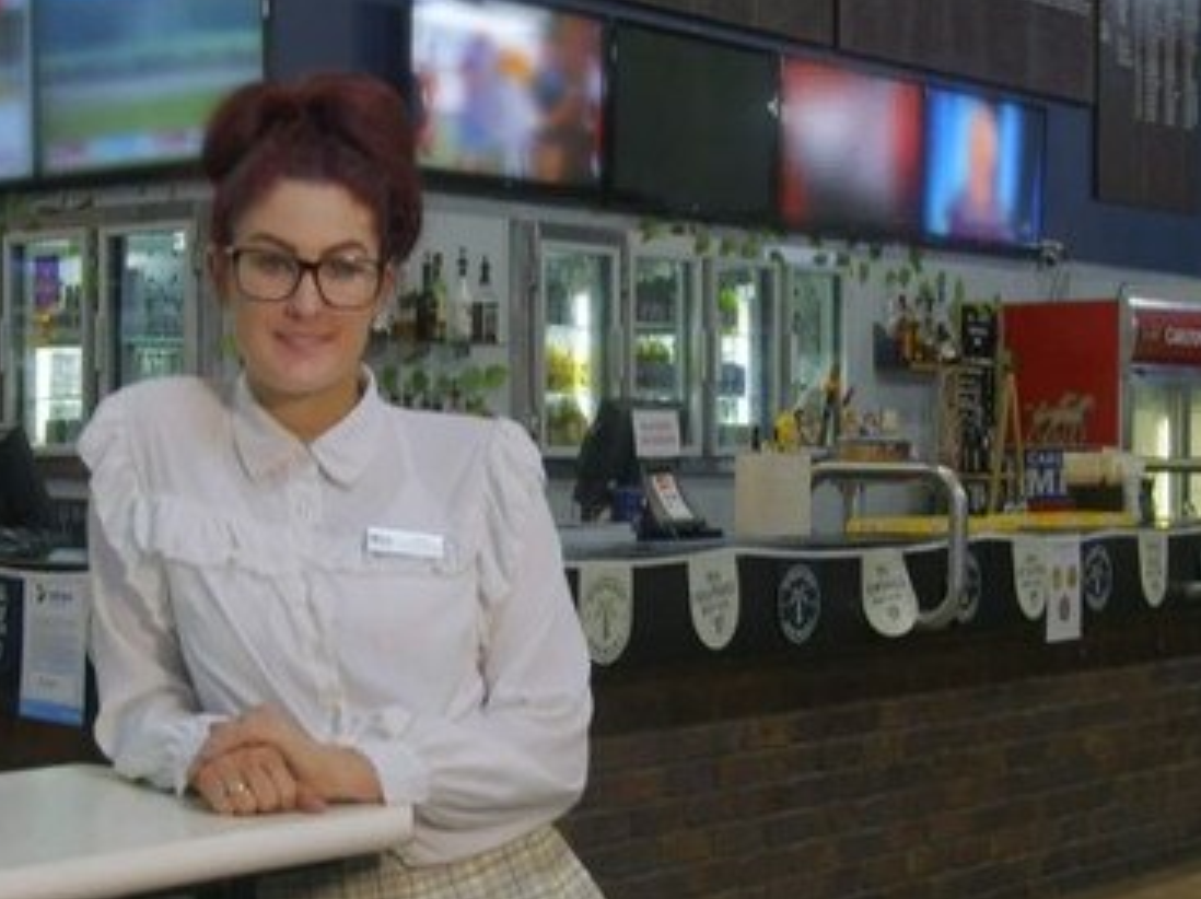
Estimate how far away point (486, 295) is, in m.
8.258
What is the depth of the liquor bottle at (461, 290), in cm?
814.8
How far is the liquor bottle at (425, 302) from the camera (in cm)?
799.2
